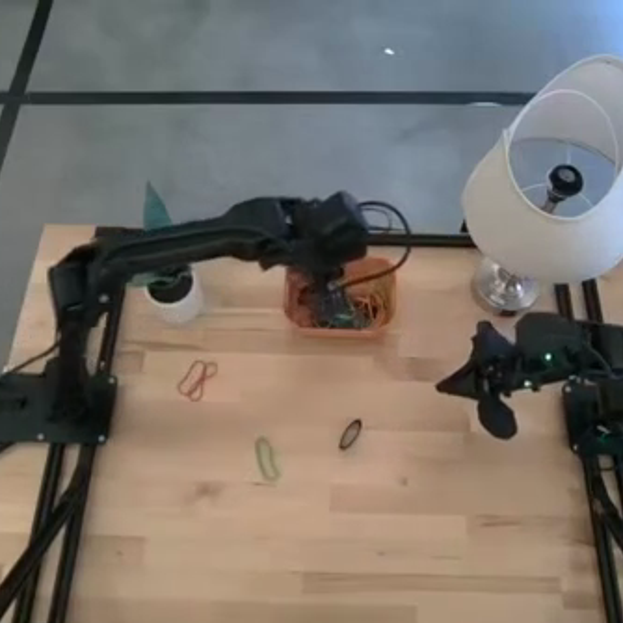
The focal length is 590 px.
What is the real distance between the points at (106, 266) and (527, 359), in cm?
56.1
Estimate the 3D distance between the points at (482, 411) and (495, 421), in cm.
2.1
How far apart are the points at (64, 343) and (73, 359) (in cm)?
5.4
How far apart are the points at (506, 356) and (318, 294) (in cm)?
28.4
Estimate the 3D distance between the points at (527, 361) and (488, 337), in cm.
6.8
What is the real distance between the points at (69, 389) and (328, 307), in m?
0.412
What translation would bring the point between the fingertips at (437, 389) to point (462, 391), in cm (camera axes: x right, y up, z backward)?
3.1, 0.0, 2.6
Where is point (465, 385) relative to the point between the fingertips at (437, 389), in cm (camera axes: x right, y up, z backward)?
3.3, 0.9, 4.2
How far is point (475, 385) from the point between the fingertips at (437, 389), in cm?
7.8
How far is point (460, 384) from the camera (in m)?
0.880
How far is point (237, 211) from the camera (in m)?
0.730
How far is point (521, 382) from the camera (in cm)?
83.1
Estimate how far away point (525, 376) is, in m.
0.825
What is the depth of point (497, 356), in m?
0.797
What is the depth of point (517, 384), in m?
0.835
